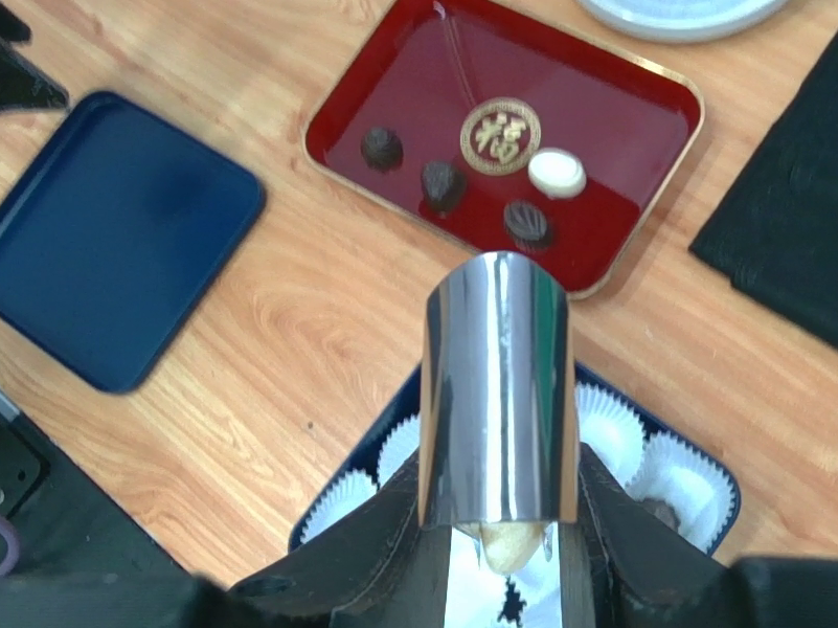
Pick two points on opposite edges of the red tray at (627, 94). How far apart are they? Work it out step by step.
True span ≈ 23.8 cm
Edge pixels: (357, 54), (656, 201)
Span in pixels = sqrt((656 - 357)^2 + (201 - 54)^2) = 333 px
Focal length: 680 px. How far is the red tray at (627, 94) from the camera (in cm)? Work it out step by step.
Distance = focal length * true span / span in pixels = 680 * 23.8 / 333 = 48.6 cm
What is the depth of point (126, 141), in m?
0.512
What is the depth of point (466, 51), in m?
0.480
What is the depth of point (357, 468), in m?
0.384
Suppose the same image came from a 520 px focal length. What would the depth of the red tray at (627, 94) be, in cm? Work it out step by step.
Distance = focal length * true span / span in pixels = 520 * 23.8 / 333 = 37.2 cm
